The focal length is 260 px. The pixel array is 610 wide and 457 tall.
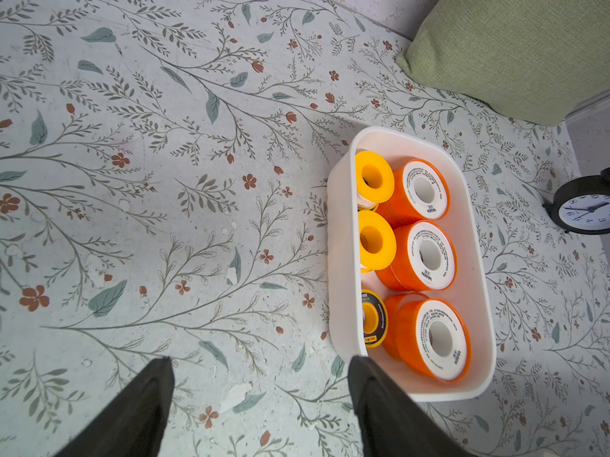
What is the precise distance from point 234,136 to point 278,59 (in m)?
0.132

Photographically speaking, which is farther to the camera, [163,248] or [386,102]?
[386,102]

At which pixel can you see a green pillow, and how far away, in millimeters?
[533, 51], 395 millimeters

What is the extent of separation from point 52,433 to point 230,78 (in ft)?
1.127

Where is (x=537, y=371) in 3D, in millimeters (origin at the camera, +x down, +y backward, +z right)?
(185, -409, 317)

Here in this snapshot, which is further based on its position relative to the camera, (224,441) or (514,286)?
(514,286)

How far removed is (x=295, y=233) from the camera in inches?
11.26

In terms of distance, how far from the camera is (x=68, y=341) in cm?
17.2

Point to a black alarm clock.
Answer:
(593, 209)

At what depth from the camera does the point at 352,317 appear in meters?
0.228

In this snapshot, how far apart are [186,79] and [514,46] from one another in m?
0.435

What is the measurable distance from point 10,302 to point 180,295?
0.121m

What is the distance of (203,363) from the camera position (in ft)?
0.696

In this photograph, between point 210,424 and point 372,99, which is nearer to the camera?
point 210,424

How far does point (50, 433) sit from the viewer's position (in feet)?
0.512

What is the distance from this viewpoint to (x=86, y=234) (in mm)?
193

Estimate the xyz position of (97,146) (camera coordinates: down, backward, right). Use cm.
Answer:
(-7.2, -21.1, -19.2)

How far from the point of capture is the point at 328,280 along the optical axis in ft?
0.954

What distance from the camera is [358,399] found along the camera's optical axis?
0.306 ft
